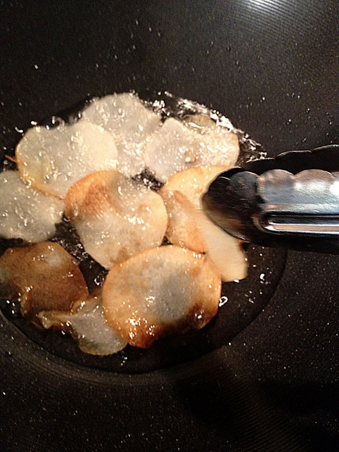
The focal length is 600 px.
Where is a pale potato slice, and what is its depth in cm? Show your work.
Pixel: (161, 294)
Endpoints: (104, 312), (219, 276)
Span in pixels = √((219 - 104)² + (312 - 276)²) = 121 px
Physical span ≈ 5.7 cm
Distance from the camera = focal length × physical span / span in pixels = 600 × 5.7 / 121 = 28.3 cm
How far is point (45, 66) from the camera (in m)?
0.32
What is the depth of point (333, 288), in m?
0.31
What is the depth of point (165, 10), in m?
0.32
